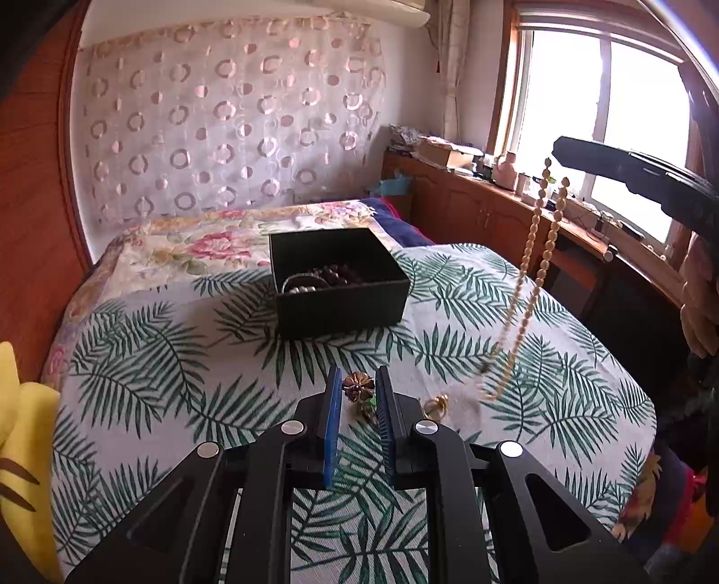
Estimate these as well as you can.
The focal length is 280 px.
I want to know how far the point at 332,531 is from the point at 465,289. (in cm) 33.1 centimeters
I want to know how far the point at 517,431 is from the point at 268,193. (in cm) 210.5 centimeters
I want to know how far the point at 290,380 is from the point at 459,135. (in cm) 226.1 centimeters
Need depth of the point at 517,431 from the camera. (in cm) 19.7 centimeters
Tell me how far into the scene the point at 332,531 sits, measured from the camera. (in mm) 132 millimeters
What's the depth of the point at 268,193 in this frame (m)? 1.882 meters
